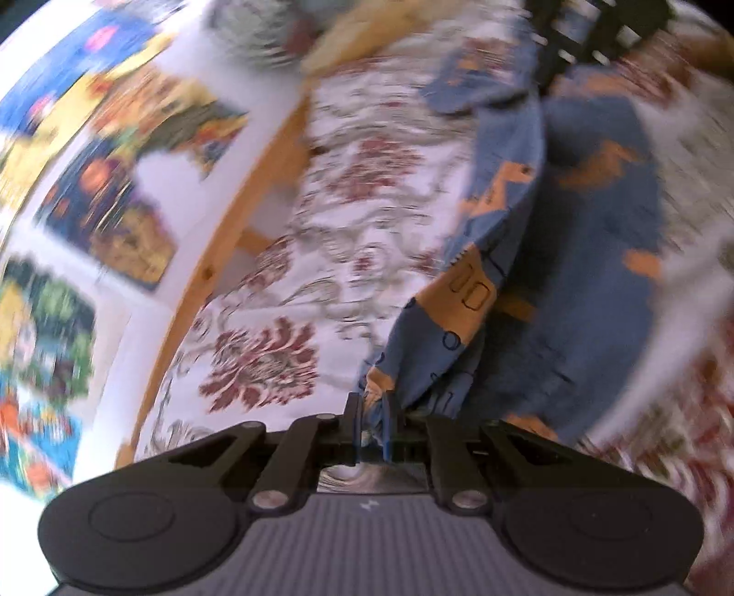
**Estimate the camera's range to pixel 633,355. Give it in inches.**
Approximately 5.9 in

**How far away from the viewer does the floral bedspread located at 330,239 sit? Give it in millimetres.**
Approximately 527 mm

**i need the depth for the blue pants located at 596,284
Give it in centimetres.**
Approximately 18.3 cm

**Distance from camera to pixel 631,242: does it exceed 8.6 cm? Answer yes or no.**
Yes

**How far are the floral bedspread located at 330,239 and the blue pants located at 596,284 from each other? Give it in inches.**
Approximately 16.3 in

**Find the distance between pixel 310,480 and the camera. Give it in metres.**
Approximately 0.071 m

